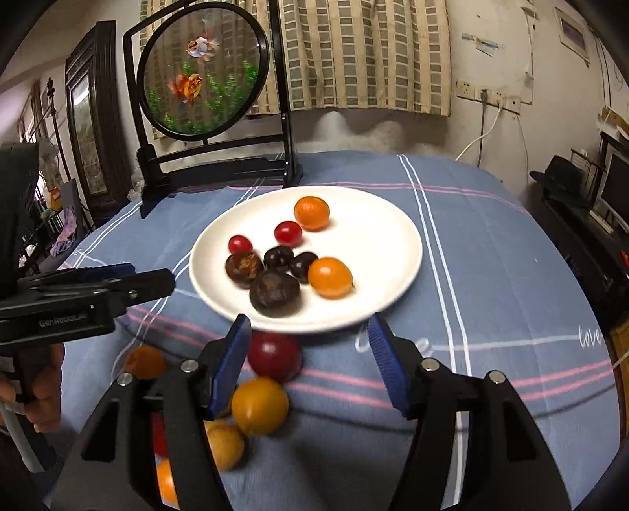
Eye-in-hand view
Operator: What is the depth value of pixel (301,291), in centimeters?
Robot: Approximately 23.2 centimeters.
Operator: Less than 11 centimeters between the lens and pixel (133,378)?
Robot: Yes.
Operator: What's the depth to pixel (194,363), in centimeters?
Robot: 7.3 centimeters or so.
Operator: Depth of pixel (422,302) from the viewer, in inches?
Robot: That's 8.1 inches.
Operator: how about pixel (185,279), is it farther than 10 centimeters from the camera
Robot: Yes.
